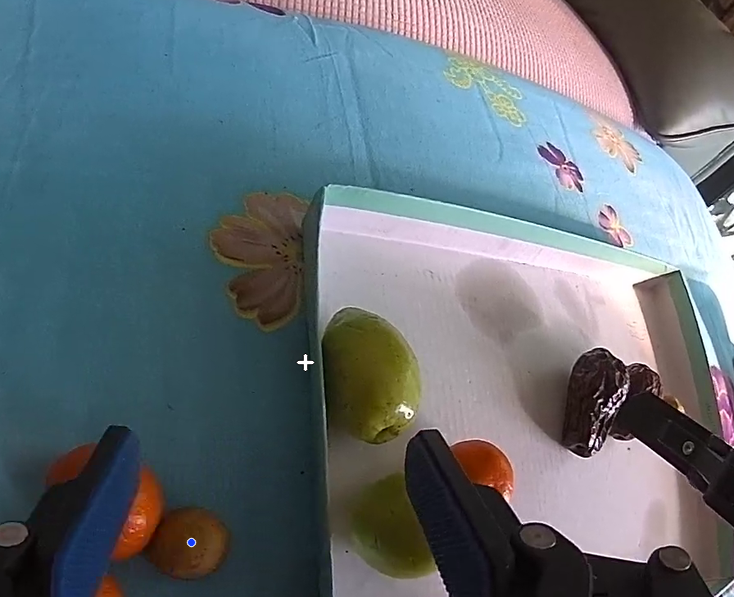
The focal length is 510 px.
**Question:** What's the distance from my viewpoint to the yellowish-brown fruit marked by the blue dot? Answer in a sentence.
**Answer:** The distance between the lens and the yellowish-brown fruit marked by the blue dot is 0.138 metres.

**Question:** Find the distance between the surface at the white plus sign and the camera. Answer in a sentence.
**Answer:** The surface at the white plus sign sits 0.205 metres from the camera.

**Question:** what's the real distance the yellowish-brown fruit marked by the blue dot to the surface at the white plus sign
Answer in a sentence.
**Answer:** The vector from the yellowish-brown fruit marked by the blue dot to the surface at the white plus sign has a length of 0.089 metres.

